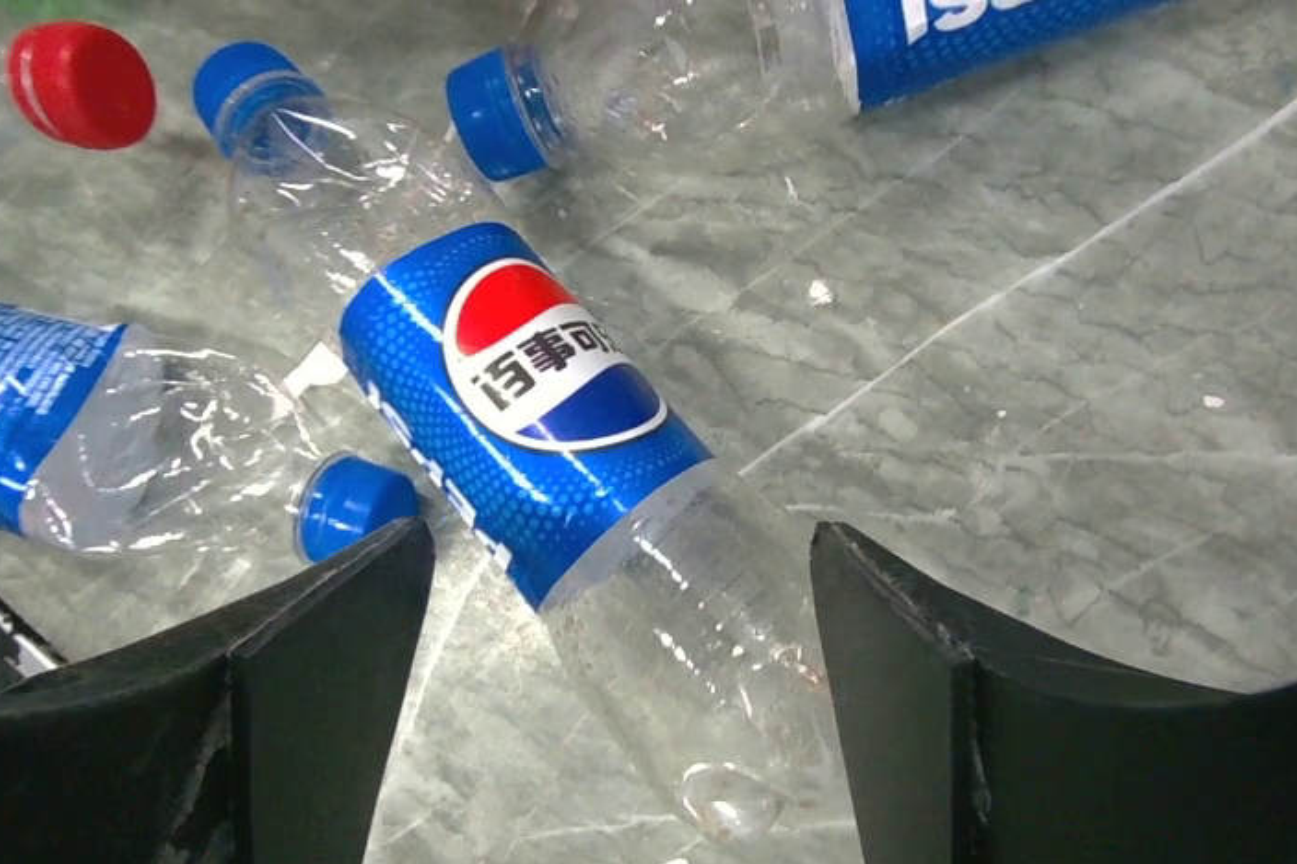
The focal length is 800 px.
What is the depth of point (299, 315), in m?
0.24
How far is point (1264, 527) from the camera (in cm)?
18.8
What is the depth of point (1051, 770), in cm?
6.1
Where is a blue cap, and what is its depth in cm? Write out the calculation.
Pixel: (358, 496)
Edge pixels: (298, 523), (399, 474)
Apparent size = √((399 − 298)² + (523 − 474)²) = 112 px
Real size ≈ 2.8 cm
Depth = focal length × real size / apparent size = 800 × 2.8 / 112 = 20.0 cm
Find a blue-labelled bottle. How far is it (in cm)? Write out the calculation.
Pixel: (651, 557)
Edge pixels: (444, 492), (625, 355)
Apparent size = √((625 − 444)² + (492 − 355)²) = 227 px
Real size ≈ 4.9 cm
Depth = focal length × real size / apparent size = 800 × 4.9 / 227 = 17.3 cm
